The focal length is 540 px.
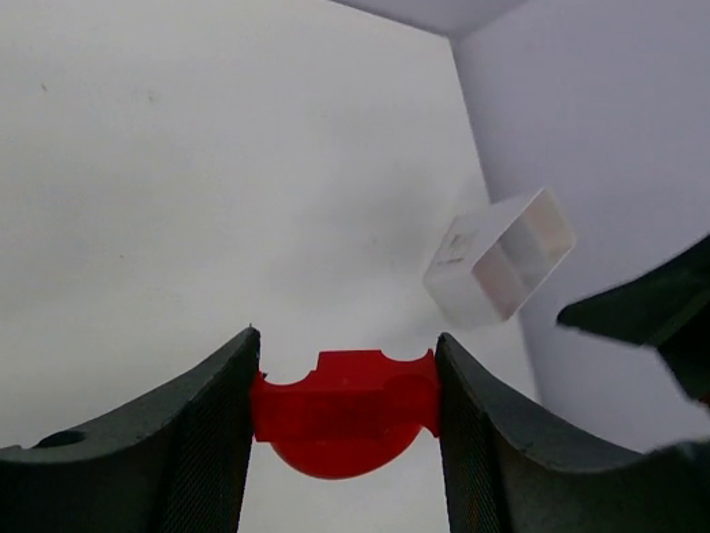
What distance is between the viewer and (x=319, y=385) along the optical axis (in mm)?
129

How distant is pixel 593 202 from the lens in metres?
0.761

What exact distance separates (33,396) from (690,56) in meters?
0.782

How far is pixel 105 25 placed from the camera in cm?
43.2

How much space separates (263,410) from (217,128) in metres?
0.408

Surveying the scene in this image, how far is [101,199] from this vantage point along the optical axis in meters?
0.403

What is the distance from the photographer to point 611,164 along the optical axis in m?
0.736

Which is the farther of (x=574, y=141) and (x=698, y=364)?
(x=574, y=141)

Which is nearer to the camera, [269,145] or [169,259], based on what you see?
[169,259]

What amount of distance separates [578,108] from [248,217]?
0.523 m

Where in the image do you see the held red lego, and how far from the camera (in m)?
(344, 424), 0.127 m

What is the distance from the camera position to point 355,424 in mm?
127

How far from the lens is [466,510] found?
9.3 centimetres

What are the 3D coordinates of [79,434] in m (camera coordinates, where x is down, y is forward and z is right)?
(0.025, 0.078, -0.040)

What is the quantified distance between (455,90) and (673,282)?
0.609m

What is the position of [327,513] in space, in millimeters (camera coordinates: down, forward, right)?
(230, 493, -25)

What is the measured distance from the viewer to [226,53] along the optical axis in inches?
20.24

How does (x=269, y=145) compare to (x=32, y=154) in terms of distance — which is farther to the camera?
(x=269, y=145)
